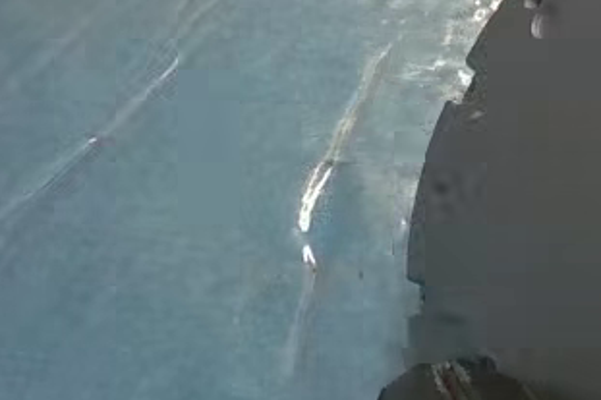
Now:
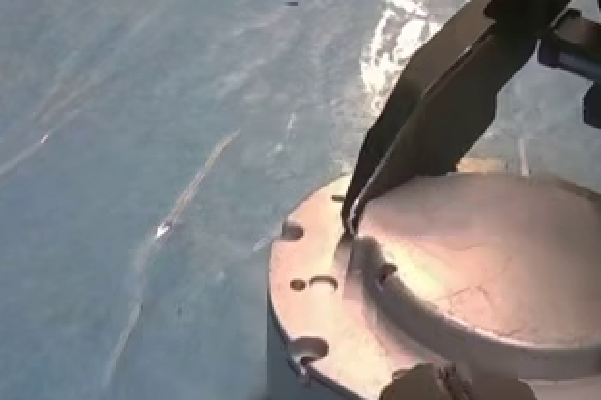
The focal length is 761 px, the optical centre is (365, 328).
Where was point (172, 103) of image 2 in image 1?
[314, 14]
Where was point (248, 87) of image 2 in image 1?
out of view
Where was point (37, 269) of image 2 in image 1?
[192, 222]
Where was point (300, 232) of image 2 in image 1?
moved
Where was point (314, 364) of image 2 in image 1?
moved
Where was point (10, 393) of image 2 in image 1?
[182, 378]
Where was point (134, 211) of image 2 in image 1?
[289, 148]
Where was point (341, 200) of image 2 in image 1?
moved
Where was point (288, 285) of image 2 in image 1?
moved
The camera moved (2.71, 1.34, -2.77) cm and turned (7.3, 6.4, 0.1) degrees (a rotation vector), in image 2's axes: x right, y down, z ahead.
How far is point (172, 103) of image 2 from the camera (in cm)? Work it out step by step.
Match in image 1: (314, 14)
Lens distortion: small
Without the rotation = (314, 14) rotated by (-7.3, -6.4, -0.1) degrees = (231, 119)
Shift in x = 231 − 172 = 59 px
Pixels from centre = 231 − 365 = -134 px
Depth = (focal length × move right − pixels from centre × move ahead) / shift = (761 × 2.71 − (-134) × (-2.77)) / 59 = (2062.31 − 371.18) / 59 = 1691.13 / 59 = 28.7 cm
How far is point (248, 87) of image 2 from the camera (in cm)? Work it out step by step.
Match in image 1: out of view, so can't triangulate
Estimated depth ≈ 30.2 cm
